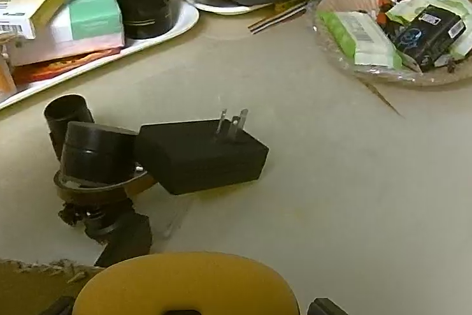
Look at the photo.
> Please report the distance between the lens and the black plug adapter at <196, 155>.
0.327 m.
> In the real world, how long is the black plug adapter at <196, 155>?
0.092 m.
